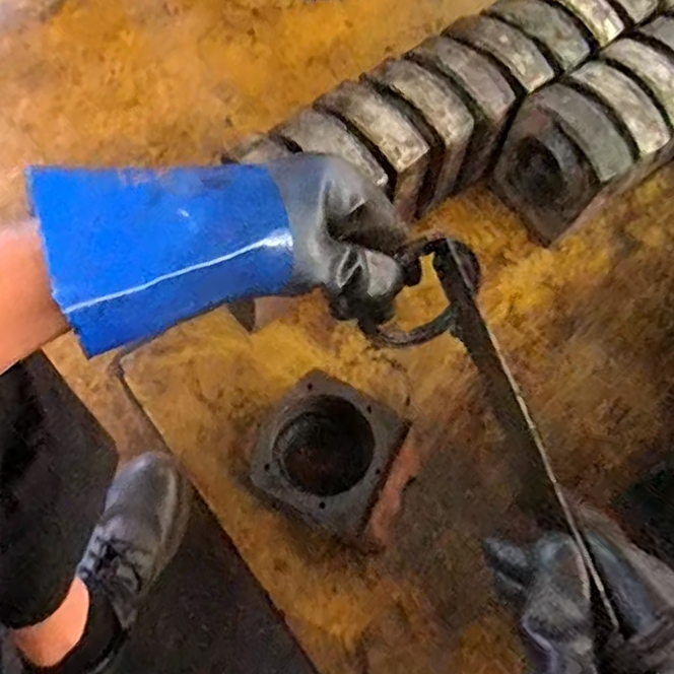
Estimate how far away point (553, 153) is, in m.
0.888
